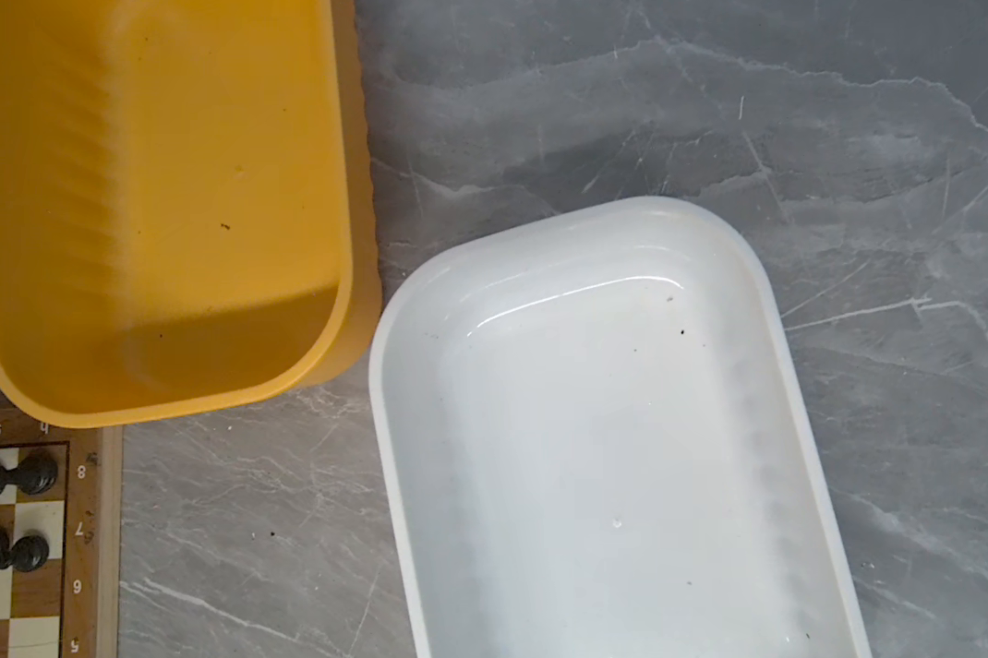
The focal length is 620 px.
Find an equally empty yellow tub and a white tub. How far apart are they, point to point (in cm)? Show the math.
Equally empty yellow tub: at (159, 145), depth ≈ 33.8 cm
White tub: at (630, 482), depth ≈ 30.0 cm
Offset across the image ≈ 30.0 cm
Depth offset = 33.8 − 30.0 = 3.8 cm
Straight-line distance = √(offset across the image² + depth offset²) = √(30.0² + 3.8²) = 30.2 cm
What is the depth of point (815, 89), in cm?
31.8
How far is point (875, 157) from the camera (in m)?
0.312
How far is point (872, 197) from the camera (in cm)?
31.0
